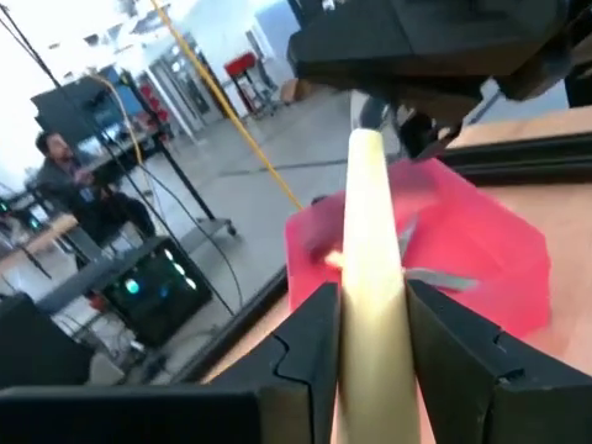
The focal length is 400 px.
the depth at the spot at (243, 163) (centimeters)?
About 514.3 cm from the camera.
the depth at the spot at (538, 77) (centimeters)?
About 16.7 cm from the camera.
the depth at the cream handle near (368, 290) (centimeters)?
About 9.9 cm from the camera.
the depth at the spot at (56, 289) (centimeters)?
About 233.4 cm from the camera.
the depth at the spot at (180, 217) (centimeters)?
About 369.5 cm from the camera.
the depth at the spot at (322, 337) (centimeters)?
About 7.3 cm from the camera.
